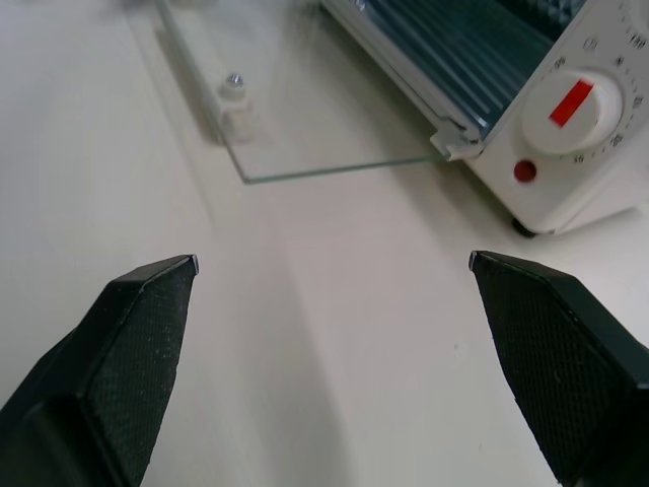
viewer distance to pixel (338, 195): 22 cm.
camera-to-knob panel distance: 19 cm.
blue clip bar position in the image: Not visible.
